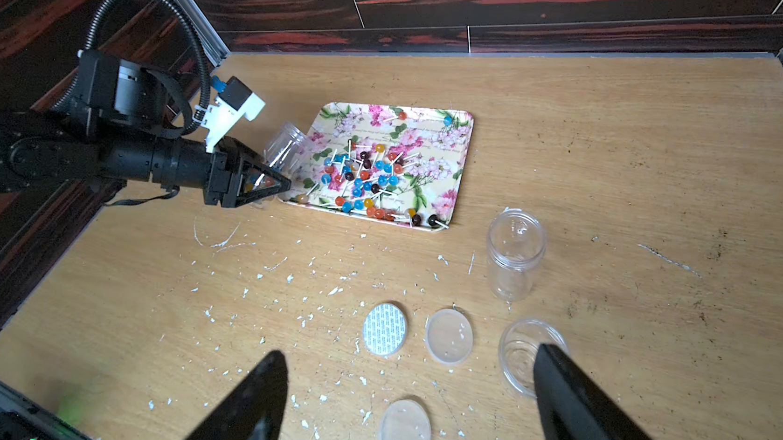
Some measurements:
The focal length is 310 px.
Is the tall jar near (516, 234) on the left or right of the gripper as seen in the photo?
Right.
Measured only along the gripper's pointing direction, how far away from the fingertips is the tall jar near (516, 234) (inches)? Round it.
7 inches.
